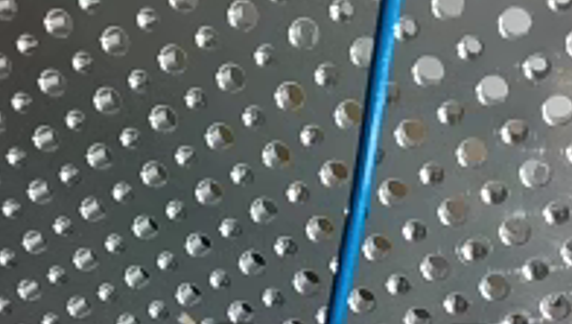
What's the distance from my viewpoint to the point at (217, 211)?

The point at (217, 211) sits about 30.0 centimetres away.

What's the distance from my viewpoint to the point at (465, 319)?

The point at (465, 319) sits about 28.5 centimetres away.

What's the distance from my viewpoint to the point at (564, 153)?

The point at (564, 153) sits about 26.1 centimetres away.

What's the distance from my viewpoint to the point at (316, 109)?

The point at (316, 109) sits about 28.0 centimetres away.

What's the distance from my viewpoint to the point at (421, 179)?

The point at (421, 179) sits about 27.6 centimetres away.

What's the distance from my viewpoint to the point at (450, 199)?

The point at (450, 199) sits about 27.5 centimetres away.

